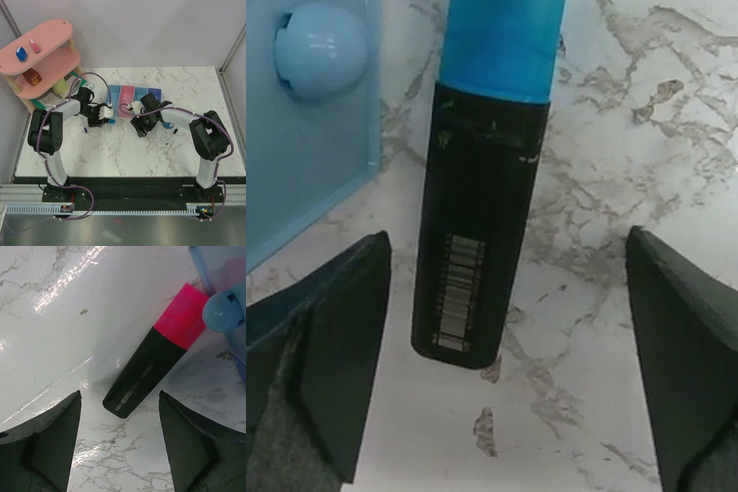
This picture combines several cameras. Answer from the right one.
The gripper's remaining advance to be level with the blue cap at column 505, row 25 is 2.7 centimeters.
